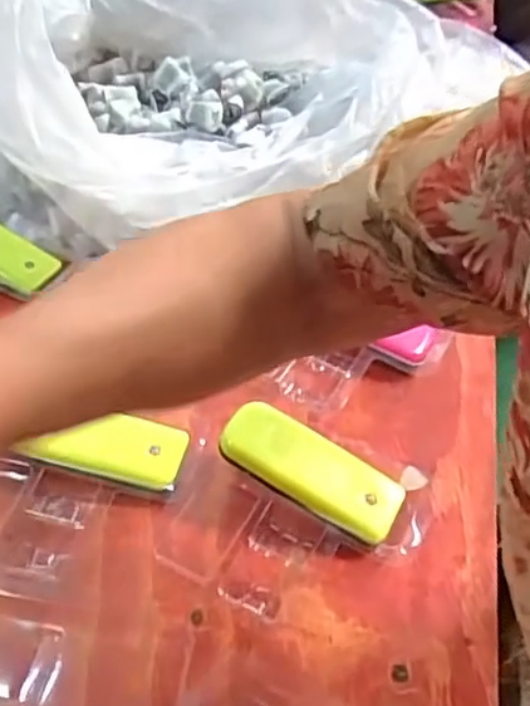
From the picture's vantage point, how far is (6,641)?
12.91 inches

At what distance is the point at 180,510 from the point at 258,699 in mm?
109

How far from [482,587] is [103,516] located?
205mm

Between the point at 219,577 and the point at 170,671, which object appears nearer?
the point at 170,671

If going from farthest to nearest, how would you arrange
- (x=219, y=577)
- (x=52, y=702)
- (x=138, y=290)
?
(x=219, y=577) → (x=52, y=702) → (x=138, y=290)

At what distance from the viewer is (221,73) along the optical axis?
26.44 inches

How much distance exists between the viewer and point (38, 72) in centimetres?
52.5

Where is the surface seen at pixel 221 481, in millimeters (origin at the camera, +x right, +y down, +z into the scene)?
(-25, 74, 401)

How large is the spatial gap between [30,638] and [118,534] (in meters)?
0.07

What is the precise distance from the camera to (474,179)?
244 mm

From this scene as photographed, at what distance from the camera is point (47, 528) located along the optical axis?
37.3 centimetres

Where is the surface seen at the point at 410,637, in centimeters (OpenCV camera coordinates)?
(7.2, 14.2, 34.7)

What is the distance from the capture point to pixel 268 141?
0.56 m

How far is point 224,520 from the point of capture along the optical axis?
39.2cm

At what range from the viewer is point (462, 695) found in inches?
12.84

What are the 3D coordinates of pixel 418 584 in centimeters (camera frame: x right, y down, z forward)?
(8.0, 12.2, 36.8)

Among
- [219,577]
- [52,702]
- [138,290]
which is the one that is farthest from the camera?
[219,577]

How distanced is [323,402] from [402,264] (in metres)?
0.20

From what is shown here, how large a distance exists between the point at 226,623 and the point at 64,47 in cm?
53.4

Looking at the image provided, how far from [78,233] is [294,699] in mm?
368

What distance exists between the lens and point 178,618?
1.146 feet
